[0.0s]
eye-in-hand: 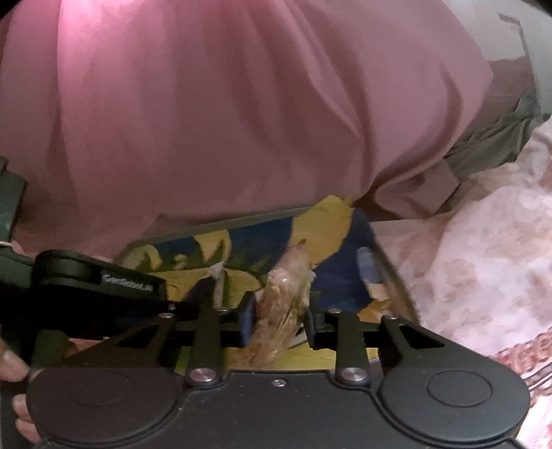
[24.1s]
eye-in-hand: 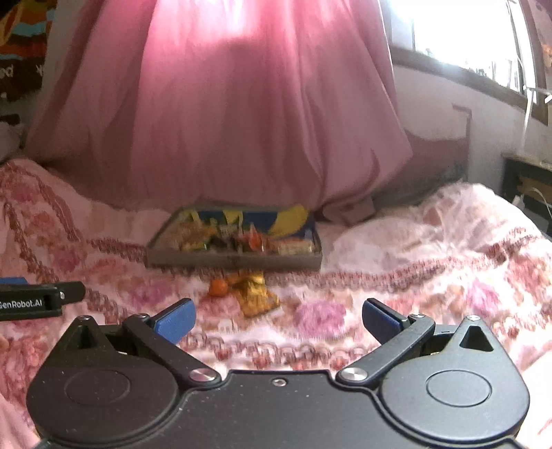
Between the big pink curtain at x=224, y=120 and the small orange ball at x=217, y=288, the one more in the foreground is the small orange ball.
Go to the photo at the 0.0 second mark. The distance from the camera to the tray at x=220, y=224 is 15.0 inches.
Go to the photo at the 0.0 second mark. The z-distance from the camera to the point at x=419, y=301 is 7.7 inches.
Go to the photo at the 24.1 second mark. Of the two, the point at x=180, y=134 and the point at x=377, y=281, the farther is the point at x=180, y=134.
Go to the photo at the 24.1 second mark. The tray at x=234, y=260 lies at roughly 18.8 inches from the camera.
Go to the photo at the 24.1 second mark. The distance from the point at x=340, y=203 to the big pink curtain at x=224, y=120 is 17.4 inches.
